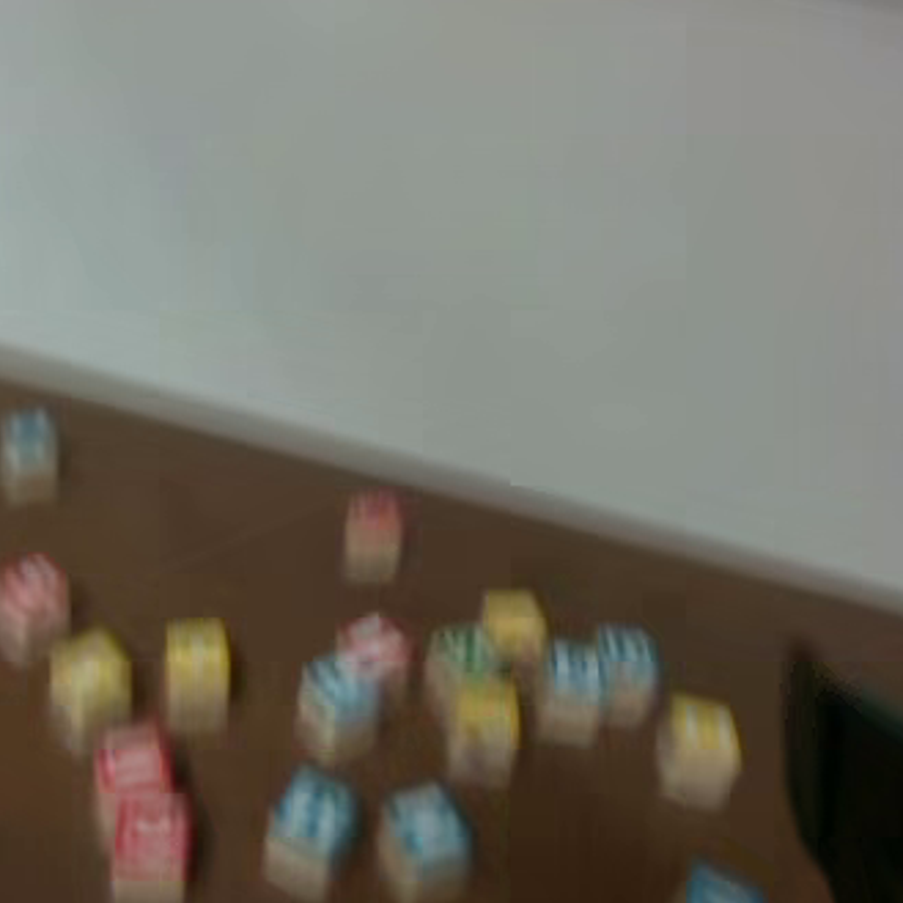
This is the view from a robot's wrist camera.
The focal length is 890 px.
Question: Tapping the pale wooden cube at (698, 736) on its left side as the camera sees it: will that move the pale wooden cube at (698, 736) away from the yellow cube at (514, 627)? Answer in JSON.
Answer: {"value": "yes"}

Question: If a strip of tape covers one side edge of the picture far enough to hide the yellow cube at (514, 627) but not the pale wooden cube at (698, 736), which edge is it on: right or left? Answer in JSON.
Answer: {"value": "left"}

